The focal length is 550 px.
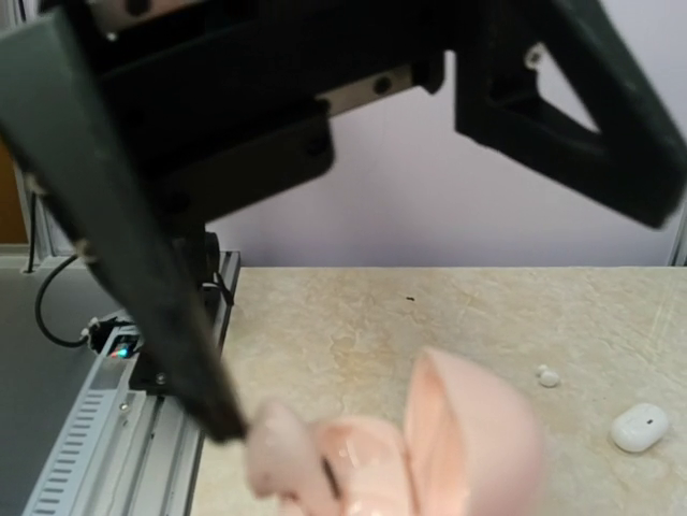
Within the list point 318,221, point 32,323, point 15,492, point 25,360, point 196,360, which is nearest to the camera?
point 196,360

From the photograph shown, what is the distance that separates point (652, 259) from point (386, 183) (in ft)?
1.608

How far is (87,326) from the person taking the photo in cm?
61.1

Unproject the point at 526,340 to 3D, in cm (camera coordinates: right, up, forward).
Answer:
(21.9, -9.5, 61.4)

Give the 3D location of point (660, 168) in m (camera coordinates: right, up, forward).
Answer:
(0.057, 0.016, 0.087)

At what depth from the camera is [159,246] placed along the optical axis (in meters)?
0.072

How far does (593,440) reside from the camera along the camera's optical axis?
0.468 m

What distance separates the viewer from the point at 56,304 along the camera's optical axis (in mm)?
650

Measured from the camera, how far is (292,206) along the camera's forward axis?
0.780m

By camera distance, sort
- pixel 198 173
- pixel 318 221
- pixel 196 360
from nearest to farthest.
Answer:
pixel 196 360
pixel 198 173
pixel 318 221

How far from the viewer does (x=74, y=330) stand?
1.974 ft

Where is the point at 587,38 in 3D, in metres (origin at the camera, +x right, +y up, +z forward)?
(0.046, 0.040, 0.091)

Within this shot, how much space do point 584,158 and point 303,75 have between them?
0.226ft

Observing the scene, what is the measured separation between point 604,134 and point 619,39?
0.018 metres

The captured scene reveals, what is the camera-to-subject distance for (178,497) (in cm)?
40.4

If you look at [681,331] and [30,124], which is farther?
[681,331]

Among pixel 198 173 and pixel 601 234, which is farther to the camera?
pixel 601 234

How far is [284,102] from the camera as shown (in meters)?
0.134

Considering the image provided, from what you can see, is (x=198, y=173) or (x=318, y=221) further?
(x=318, y=221)

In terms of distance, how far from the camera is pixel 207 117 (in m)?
0.128

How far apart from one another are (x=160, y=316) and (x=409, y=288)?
25.93 inches

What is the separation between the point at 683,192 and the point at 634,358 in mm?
585

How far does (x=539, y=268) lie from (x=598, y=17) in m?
0.737
